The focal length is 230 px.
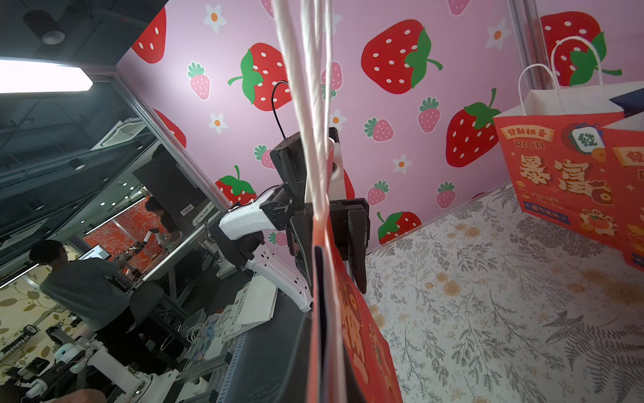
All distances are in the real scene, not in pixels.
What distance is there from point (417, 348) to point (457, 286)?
171 mm

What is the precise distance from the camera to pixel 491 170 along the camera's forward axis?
746 mm

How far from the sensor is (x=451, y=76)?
0.65 metres

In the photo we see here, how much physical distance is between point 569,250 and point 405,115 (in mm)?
483

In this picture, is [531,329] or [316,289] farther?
[531,329]

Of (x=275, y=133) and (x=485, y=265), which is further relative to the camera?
(x=275, y=133)

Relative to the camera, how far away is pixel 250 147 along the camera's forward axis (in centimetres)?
76.6

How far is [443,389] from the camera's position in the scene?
424 mm

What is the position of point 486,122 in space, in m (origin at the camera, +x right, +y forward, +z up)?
(0.515, 0.688, 0.214)

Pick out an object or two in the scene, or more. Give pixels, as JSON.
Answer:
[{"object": "bag", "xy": [356, 332]}]

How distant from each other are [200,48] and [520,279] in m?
0.98

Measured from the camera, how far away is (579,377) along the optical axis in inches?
13.55

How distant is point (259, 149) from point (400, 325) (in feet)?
2.09

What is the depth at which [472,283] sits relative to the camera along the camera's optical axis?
0.54 meters

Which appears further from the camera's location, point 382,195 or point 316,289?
point 382,195

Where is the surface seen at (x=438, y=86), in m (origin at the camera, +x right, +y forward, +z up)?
(0.351, 0.657, 0.303)

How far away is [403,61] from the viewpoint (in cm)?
63.9

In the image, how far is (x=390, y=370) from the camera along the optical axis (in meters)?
0.14
